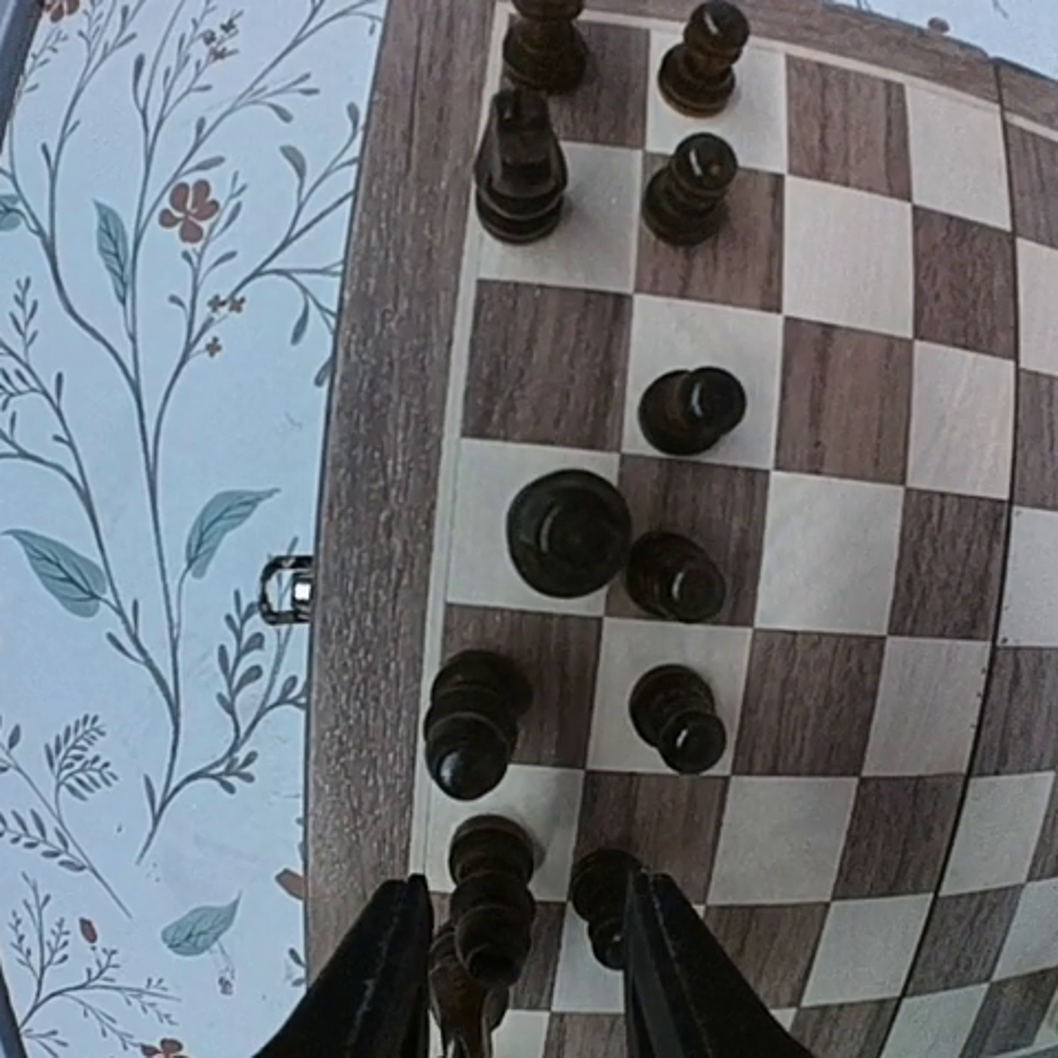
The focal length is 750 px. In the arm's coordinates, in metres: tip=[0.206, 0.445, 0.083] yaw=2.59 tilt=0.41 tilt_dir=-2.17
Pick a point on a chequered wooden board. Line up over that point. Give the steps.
Chequered wooden board: pixel (856, 292)
Where the gripper would land: (518, 785)
Error right in the image ≈ 0.070 m
Error up in the image ≈ 0.096 m
Image right, in the arm's axes = (cos(yaw), sin(yaw)) = (cos(2.59), sin(2.59)) = (-0.852, 0.524)
Image up, in the arm's axes = (-sin(yaw), cos(yaw)) = (-0.524, -0.852)
Move = error right * image right + error up * image up = 0.070 * (-0.852, 0.524) + 0.096 * (-0.524, -0.852) = (-0.110, -0.045) m
New position = tip + move = (0.206, 0.445) + (-0.110, -0.045) = (0.096, 0.400) m
Length of the move = sqrt((-0.110)^2 + (-0.045)^2) = 0.119 m
Lined up before moving (within 0.02 m)? 0.119 >= 0.02, so no
